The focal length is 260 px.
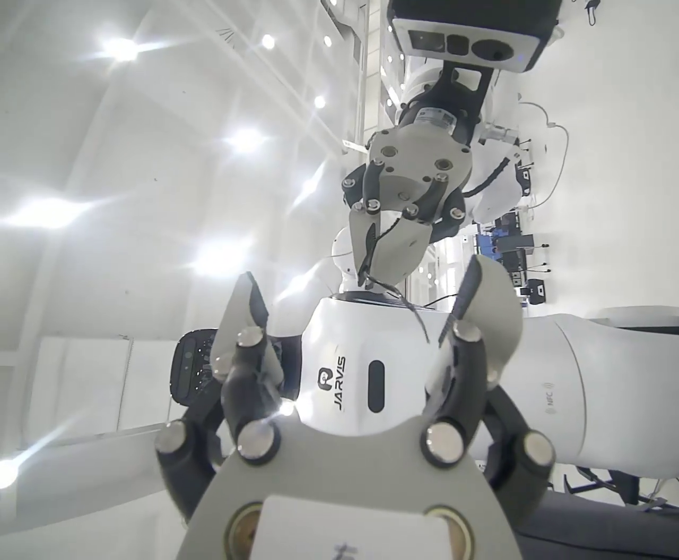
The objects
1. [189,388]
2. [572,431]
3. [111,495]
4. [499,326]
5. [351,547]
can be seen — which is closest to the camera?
[351,547]

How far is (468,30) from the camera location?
9.8 centimetres

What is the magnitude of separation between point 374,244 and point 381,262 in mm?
15

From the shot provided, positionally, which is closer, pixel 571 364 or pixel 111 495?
pixel 571 364

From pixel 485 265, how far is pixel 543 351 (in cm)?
33.8

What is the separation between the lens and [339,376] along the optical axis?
37.0cm

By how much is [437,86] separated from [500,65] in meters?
0.079

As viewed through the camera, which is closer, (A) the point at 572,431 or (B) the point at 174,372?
(A) the point at 572,431

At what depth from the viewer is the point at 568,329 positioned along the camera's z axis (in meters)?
0.351

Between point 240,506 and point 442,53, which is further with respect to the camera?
point 442,53

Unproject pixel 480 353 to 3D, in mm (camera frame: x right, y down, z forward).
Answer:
(40, 26, 78)

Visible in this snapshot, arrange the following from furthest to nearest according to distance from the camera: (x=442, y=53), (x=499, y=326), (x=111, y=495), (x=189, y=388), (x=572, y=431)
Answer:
1. (x=111, y=495)
2. (x=189, y=388)
3. (x=572, y=431)
4. (x=442, y=53)
5. (x=499, y=326)

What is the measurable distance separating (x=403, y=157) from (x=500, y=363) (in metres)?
0.145

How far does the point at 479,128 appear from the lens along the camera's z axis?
0.654 feet

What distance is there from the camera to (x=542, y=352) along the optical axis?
33.7 cm

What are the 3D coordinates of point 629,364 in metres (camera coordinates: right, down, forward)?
(0.341, 0.117, 0.289)

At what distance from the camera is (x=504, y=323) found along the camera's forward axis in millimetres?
84

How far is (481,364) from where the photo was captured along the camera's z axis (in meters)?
0.076

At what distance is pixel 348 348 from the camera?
0.384 meters

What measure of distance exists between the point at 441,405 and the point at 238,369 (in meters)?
0.061

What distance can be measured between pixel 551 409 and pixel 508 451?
34.6 centimetres

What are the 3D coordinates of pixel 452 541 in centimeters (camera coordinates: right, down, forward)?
(1.9, 5.1, 4.4)

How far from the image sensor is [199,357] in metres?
0.485
